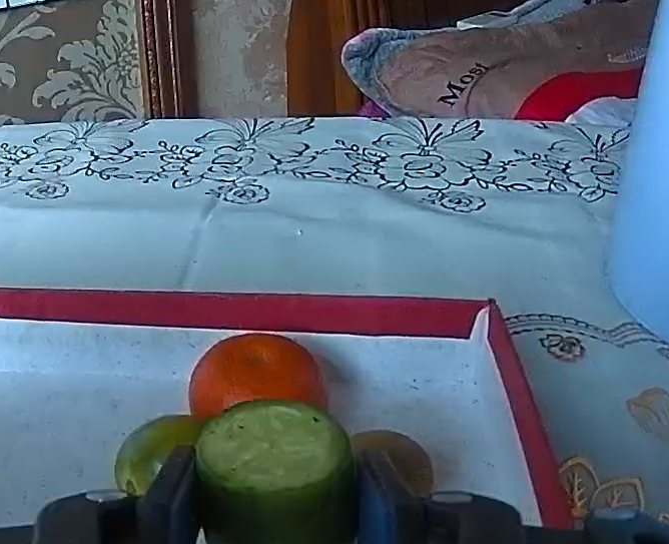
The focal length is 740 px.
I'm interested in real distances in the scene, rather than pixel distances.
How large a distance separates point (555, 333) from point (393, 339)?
83 millimetres

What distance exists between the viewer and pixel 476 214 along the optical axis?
0.40 m

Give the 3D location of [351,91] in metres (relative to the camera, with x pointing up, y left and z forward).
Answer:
(0.274, -0.027, 1.118)

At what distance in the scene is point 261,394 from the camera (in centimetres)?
22.0

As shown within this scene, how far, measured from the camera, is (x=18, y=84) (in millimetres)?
863

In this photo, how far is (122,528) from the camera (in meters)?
0.09

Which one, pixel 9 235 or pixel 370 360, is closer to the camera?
pixel 370 360

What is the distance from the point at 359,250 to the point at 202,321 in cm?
12.2

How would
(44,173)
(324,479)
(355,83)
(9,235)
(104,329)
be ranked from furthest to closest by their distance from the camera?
1. (355,83)
2. (44,173)
3. (9,235)
4. (104,329)
5. (324,479)

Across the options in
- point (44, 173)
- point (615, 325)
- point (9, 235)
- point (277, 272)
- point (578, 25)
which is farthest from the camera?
point (578, 25)

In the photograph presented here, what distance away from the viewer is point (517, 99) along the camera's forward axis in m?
0.93

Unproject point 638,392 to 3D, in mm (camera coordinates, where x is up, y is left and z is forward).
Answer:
(-45, -117, 267)

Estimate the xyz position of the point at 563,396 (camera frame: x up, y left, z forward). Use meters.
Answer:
(-0.046, -0.085, 0.266)

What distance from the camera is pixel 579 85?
962 mm

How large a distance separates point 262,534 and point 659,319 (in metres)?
0.24

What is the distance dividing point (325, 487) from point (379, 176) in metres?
0.34

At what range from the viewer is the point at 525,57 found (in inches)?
40.73

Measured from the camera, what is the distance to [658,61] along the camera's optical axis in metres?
0.29

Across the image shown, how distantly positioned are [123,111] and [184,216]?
659 millimetres

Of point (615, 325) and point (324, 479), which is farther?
point (615, 325)

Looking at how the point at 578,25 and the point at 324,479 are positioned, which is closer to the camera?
the point at 324,479

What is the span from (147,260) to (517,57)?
81.3cm

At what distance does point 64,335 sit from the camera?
0.858 ft
